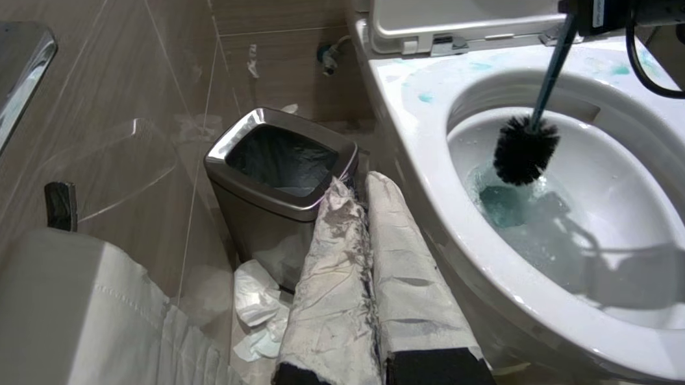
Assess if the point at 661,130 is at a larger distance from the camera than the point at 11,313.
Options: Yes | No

Yes

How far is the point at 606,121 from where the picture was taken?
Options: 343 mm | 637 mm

637 mm

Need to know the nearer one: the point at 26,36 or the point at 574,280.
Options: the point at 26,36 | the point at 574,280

the point at 26,36

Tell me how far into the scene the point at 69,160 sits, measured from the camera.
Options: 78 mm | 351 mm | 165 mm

351 mm

